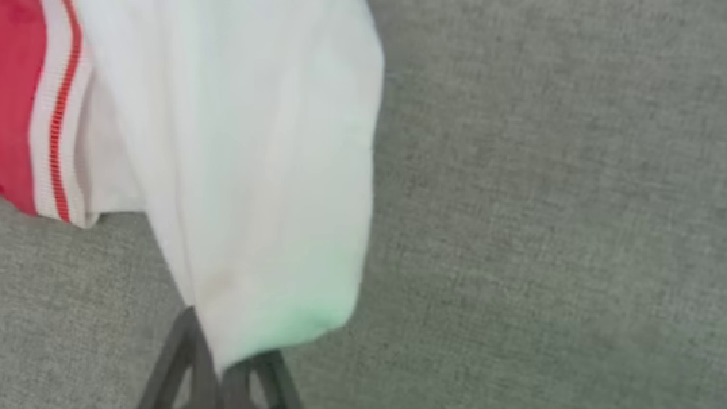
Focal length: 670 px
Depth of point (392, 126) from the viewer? Close to 15.7 centimeters.
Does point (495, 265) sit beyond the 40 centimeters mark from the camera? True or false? False.
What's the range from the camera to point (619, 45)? Approximately 16.0 centimeters.
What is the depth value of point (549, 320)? 15.1 centimeters from the camera.
